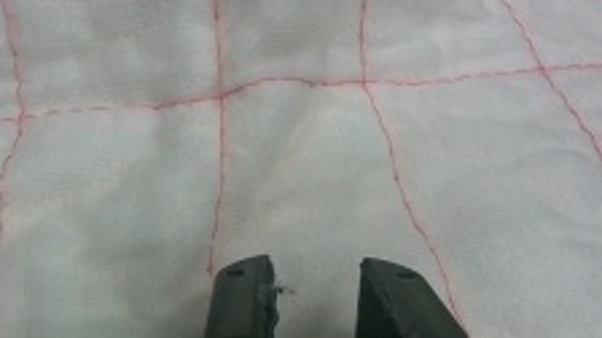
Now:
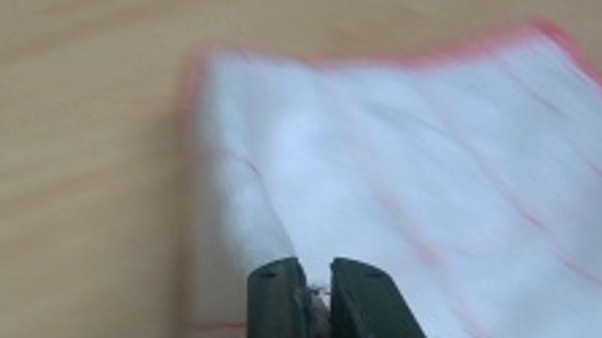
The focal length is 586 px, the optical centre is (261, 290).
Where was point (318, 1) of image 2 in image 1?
out of view
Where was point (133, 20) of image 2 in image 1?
out of view
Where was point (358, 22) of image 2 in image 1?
out of view
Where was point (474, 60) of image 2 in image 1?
out of view
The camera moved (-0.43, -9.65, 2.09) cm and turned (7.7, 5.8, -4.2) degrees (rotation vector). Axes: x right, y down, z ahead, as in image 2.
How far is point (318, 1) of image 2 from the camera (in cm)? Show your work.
In image 1: out of view, so can't triangulate
Estimated depth ≈ 25.1 cm
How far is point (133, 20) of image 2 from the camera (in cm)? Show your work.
In image 1: out of view, so can't triangulate
Estimated depth ≈ 22.2 cm
